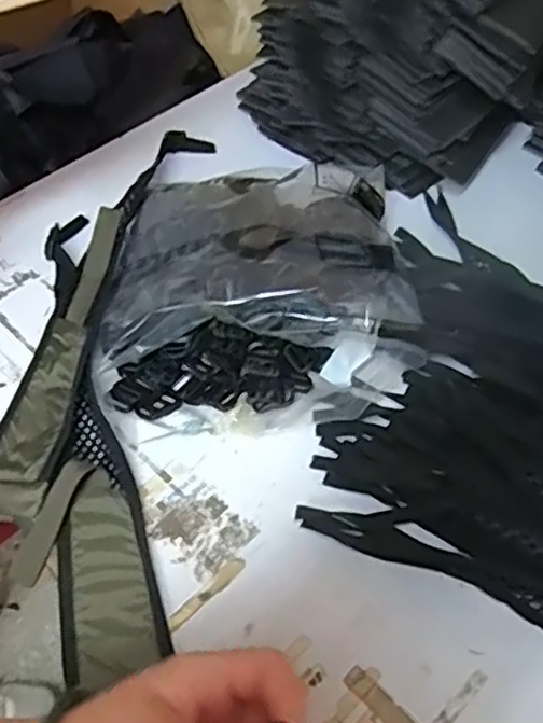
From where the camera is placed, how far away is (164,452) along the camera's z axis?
550 mm

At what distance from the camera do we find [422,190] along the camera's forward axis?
0.74 meters

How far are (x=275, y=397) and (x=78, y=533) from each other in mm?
182

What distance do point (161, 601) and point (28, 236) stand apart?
387mm

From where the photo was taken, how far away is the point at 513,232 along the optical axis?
698 millimetres

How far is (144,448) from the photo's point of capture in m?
0.55

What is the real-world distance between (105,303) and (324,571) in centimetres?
29.1

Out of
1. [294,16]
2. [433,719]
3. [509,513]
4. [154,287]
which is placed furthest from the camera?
[294,16]

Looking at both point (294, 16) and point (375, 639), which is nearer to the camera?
point (375, 639)

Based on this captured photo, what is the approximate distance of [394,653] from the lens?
468mm

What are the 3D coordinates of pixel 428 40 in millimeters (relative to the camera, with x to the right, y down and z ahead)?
(136, -279, 601)

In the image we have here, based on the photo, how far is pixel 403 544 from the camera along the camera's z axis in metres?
0.48

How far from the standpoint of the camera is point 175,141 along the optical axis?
75.2cm

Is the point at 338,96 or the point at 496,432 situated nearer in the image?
the point at 496,432

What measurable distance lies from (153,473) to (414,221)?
36.8 cm

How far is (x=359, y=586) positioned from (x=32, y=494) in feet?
0.81

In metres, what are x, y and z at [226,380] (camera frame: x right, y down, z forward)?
(-0.037, 0.016, 0.573)

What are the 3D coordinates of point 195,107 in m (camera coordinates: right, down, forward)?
(-0.089, -0.297, 0.806)

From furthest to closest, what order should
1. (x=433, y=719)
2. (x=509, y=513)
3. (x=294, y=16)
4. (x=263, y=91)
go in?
(x=263, y=91) → (x=294, y=16) → (x=509, y=513) → (x=433, y=719)

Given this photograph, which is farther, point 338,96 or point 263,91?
point 263,91

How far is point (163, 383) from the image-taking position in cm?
58.6

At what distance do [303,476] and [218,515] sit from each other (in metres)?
0.07

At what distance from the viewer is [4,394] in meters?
0.58
